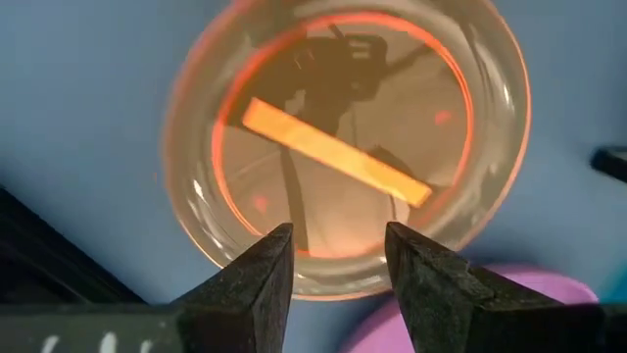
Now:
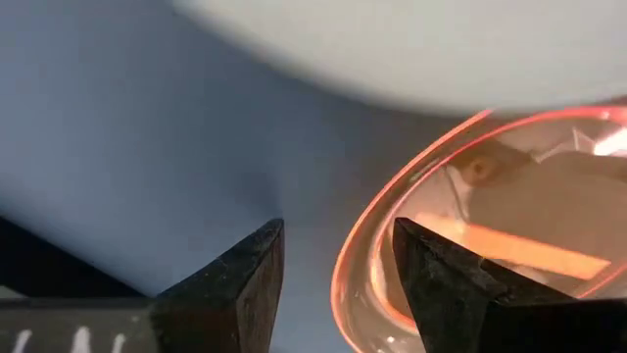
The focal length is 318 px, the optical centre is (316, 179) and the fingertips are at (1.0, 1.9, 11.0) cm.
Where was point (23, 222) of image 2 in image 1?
out of view
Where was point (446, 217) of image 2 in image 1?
[279, 108]
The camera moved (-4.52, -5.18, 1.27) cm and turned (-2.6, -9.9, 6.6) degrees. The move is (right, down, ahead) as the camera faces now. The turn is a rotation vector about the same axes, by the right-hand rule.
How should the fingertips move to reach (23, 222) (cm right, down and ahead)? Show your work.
In image 1: out of view, so can't triangulate
Depth by eye ≈ 11.0 cm
Right of the camera ≈ -10.3 cm
Down from the camera ≈ 1.5 cm
Offset = (right, down, depth) − fingertips = (-10.3, 1.5, 11.0) − (1.0, 1.9, 11.0) = (-11.3, -0.4, 0.0) cm
Between the fingers? no
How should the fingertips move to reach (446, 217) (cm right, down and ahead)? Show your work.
In image 1: (279, 108)
Lens distortion: small
With the camera's turn undone = (279, 108) rotated by (2.6, 9.9, -6.6) degrees = (325, 95)
Shift in y = 95 − 217 = -122 px
Pixels from centre = 95 − 179 = -84 px
Depth = (focal length × move down − pixels from centre × move ahead) / shift = (318 × (-5.18) − (-84) × 1.27) / (-122) = (-1647.24 − (-106.68)) / (-122) = -1540.56 / (-122) = 12.6 cm
Right of the camera = (x − centre x) × depth / focal length = (446 − 316) × 12.6 / 318 = 5.2 cm
Down from the camera = (y − centre y) × depth / focal length = (217 − 179) × 12.6 / 318 = 1.5 cm
Offset = (right, down, depth) − fingertips = (5.2, 1.5, 12.6) − (1.0, 1.9, 11.0) = (4.2, -0.4, 1.6) cm
Between the fingers? no
